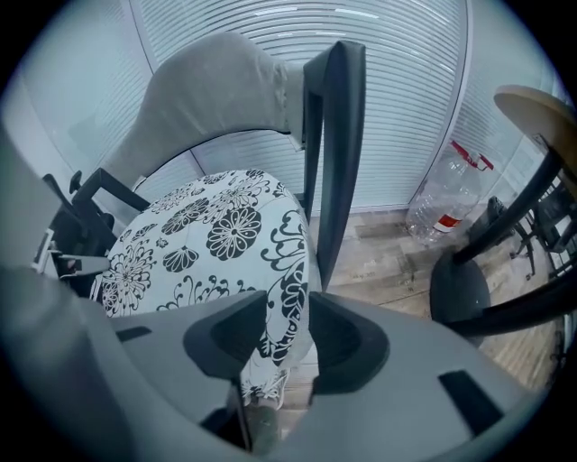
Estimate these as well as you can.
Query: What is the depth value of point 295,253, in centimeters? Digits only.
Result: 13.2
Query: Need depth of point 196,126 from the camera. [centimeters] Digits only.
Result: 25.9
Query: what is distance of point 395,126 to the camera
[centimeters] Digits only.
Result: 35.5
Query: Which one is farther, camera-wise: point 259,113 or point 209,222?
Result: point 259,113
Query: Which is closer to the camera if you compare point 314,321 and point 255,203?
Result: point 314,321
